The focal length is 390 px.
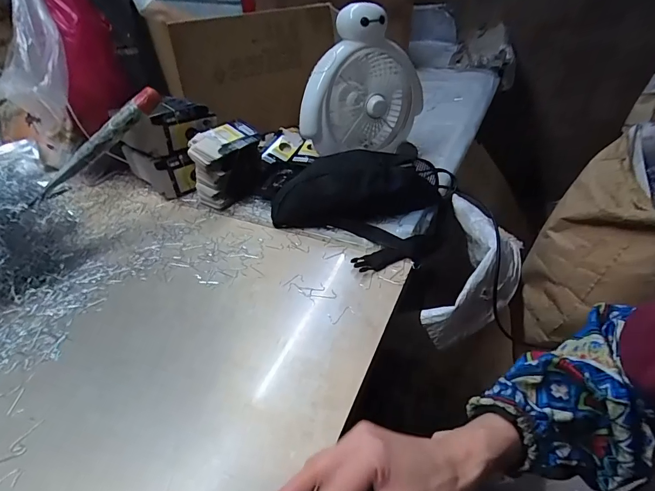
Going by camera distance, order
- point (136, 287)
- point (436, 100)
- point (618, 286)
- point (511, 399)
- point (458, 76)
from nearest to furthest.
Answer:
point (511, 399) < point (136, 287) < point (618, 286) < point (436, 100) < point (458, 76)

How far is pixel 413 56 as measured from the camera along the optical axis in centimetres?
147.6

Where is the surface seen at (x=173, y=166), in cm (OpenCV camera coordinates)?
(-27.4, -13.9, 68.8)

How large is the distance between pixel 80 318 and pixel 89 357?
0.246 ft

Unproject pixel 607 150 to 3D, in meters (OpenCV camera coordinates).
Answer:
(0.653, -0.222, 0.903)

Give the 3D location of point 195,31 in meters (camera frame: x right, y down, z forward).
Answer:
(-0.237, -0.384, 0.695)

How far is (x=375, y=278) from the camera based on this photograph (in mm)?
537

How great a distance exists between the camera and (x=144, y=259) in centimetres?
57.9

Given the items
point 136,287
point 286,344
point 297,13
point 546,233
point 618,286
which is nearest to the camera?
point 286,344

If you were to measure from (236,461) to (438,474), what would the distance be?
187mm

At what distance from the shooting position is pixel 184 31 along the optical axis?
2.277 ft

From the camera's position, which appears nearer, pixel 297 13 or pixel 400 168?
pixel 400 168

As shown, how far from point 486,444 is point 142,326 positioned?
394 millimetres

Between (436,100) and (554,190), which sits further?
(554,190)

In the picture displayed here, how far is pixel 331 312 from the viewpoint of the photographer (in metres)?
0.488

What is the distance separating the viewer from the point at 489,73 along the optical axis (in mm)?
1261

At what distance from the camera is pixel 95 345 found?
17.93 inches

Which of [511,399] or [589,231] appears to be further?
[589,231]

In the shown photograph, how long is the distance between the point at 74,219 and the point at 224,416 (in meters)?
0.475

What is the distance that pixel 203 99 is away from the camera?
849 millimetres

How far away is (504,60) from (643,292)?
0.852m

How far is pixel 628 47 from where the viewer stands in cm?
125.1

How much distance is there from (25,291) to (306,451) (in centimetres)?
43.9
